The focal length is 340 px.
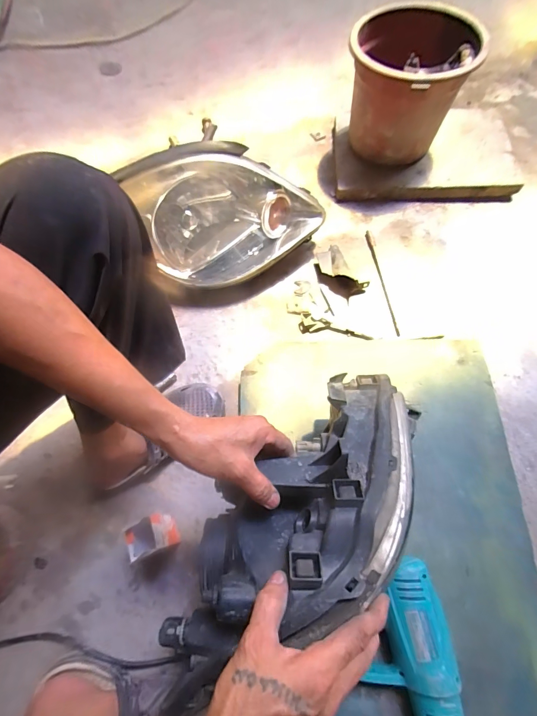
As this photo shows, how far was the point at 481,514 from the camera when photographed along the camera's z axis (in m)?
0.54

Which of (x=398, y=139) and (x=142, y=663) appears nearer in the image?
(x=142, y=663)

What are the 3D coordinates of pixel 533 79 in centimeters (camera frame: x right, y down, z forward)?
(81.8, -86.3, 108.2)

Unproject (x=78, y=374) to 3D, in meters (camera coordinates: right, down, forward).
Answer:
(-0.158, 0.013, 0.279)

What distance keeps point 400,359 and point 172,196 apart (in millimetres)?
538

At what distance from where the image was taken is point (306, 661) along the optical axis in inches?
9.95

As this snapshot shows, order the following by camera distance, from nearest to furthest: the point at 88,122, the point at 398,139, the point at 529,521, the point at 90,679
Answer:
1. the point at 90,679
2. the point at 529,521
3. the point at 398,139
4. the point at 88,122

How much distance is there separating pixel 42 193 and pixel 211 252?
1.437 ft

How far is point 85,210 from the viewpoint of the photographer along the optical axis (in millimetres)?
292

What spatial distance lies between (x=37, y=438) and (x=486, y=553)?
783 mm

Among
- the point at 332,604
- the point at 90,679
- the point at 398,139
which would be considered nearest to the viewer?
the point at 332,604

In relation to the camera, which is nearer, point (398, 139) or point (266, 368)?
point (266, 368)

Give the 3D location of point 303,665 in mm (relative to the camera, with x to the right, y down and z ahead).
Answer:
(26, 229, 251)

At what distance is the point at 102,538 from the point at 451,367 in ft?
2.25

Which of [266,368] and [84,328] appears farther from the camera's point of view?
[266,368]

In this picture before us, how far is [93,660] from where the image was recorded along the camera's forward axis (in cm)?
46.8

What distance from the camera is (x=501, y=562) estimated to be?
1.647ft

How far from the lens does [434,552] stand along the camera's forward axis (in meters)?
0.52

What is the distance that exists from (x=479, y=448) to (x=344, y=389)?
29.0cm

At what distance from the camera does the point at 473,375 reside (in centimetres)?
63.2

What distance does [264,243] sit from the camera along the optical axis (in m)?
0.72

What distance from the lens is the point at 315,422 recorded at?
1.960 ft

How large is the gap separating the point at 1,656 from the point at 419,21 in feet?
4.74
